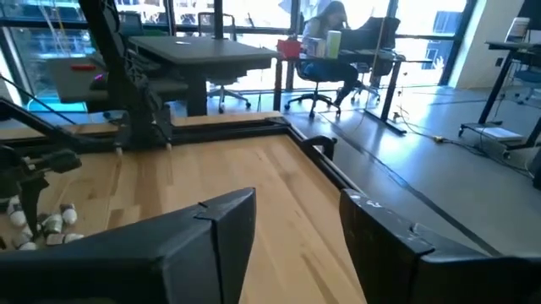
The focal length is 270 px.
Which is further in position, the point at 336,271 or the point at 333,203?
the point at 333,203

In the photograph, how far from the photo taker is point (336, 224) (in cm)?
45.6

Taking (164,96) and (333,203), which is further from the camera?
(164,96)

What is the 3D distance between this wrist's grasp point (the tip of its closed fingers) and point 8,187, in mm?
341

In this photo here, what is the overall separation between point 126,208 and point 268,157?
310mm

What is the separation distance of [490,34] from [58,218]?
556.9 cm

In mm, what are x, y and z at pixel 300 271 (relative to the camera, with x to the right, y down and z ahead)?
(34, 162, 370)

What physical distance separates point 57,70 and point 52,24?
8.095 ft

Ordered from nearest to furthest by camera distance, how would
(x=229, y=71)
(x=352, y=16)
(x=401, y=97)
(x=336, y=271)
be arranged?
(x=336, y=271) → (x=229, y=71) → (x=352, y=16) → (x=401, y=97)

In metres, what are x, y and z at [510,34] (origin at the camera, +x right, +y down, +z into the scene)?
(2.124, -1.065, 2.452)

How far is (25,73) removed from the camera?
112.71 inches

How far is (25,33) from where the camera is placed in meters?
2.73

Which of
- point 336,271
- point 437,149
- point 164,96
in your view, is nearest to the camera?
point 336,271

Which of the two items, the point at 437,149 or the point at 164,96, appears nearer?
the point at 164,96

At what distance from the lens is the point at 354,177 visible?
2218 millimetres

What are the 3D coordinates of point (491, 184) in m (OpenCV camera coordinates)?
(1.777, 0.268, 2.234)

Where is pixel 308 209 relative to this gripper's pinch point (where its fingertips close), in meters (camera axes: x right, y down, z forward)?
(0.047, 0.083, 0.379)

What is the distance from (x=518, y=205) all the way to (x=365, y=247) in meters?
2.63

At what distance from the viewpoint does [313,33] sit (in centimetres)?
269.2

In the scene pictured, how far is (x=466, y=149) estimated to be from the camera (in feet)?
9.23

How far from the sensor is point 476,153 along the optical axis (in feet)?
8.94

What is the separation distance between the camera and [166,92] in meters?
0.89

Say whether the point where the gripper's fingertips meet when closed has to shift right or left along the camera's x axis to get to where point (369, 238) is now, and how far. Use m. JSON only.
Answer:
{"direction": "right", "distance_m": 0.017}

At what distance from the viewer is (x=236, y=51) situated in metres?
1.07

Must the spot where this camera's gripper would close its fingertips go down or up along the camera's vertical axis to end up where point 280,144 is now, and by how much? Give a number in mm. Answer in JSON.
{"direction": "up", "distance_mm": 37}

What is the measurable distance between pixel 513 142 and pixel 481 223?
1.50m

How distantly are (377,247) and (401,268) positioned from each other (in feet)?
0.04
